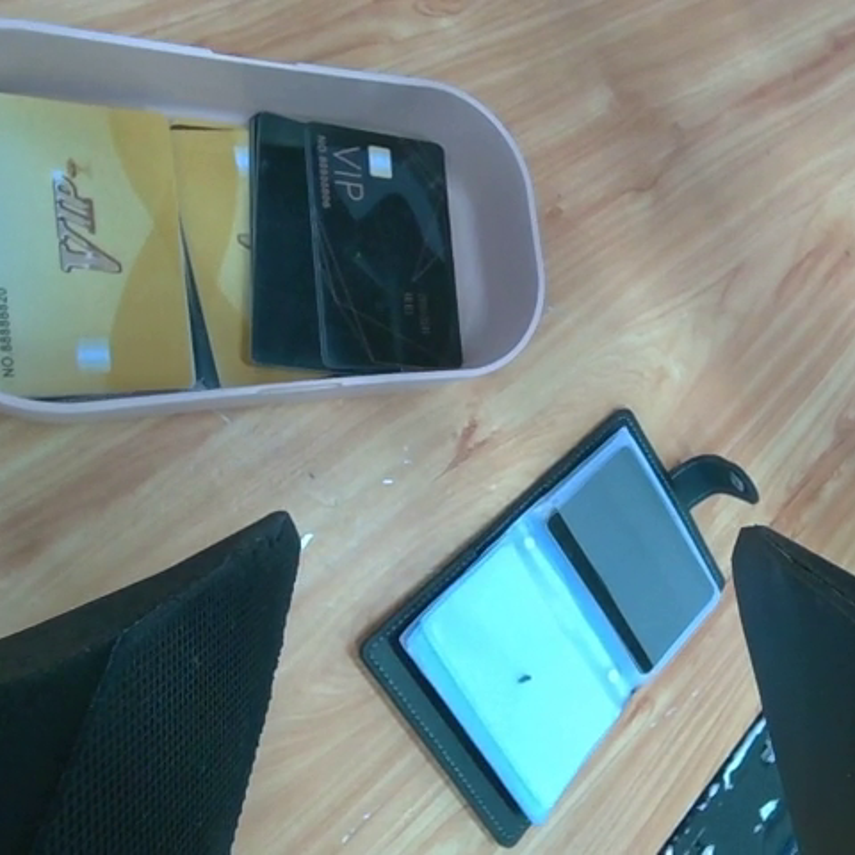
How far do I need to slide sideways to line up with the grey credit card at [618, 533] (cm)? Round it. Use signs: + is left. -4
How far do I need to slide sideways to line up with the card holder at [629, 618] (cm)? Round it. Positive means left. -5
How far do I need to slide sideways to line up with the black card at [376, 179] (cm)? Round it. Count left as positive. 5
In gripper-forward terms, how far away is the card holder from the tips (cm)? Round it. 7
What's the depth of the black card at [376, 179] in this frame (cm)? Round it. 28
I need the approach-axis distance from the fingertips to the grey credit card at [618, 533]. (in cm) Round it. 10
